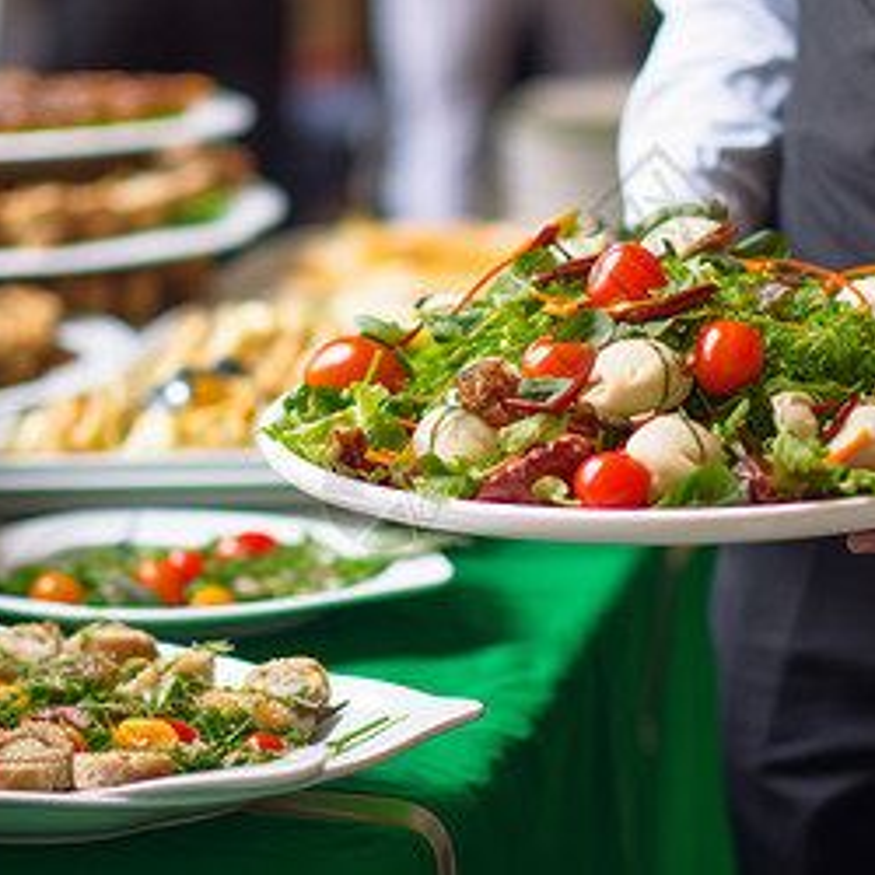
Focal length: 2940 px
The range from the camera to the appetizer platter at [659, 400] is 130 centimetres.
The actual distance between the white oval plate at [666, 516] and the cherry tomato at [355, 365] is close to 21 centimetres.
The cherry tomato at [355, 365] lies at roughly 135 centimetres from the camera.
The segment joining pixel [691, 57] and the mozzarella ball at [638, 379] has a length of 39 centimetres.
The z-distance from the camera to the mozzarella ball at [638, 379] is 130 centimetres.
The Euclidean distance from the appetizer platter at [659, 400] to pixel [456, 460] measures 10 centimetres.
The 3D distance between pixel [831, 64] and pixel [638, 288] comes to 25 centimetres.
